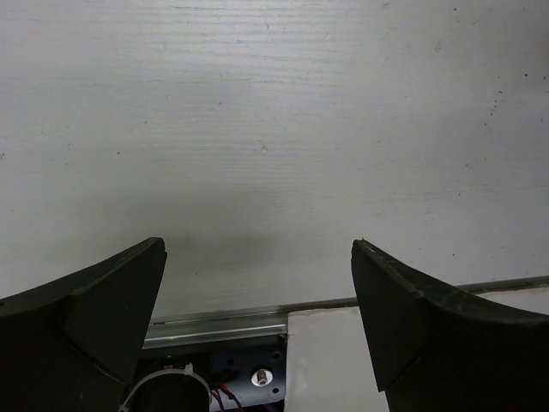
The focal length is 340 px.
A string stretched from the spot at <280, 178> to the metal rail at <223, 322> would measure 5.2 inches.
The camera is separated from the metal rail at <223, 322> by 11.1 inches.
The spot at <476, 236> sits 11.6 inches from the camera.
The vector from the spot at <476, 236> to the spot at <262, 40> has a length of 9.5 inches.
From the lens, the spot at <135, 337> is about 4.7 inches away.
